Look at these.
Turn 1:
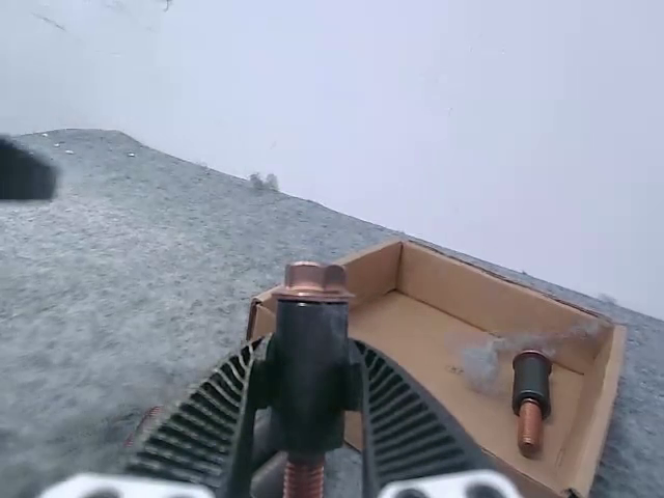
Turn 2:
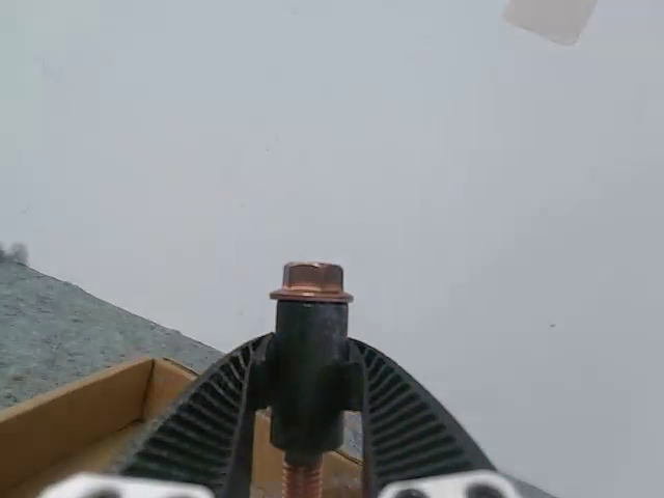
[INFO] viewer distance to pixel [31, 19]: 44.4 centimeters.
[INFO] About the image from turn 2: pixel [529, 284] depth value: 38.9 centimeters.
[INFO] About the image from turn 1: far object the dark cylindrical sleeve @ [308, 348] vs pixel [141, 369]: Pixel [141, 369].
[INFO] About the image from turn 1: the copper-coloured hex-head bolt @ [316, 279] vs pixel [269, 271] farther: Pixel [269, 271].
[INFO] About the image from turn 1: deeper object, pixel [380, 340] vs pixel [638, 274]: Pixel [638, 274].
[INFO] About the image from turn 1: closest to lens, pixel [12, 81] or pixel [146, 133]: Pixel [146, 133].
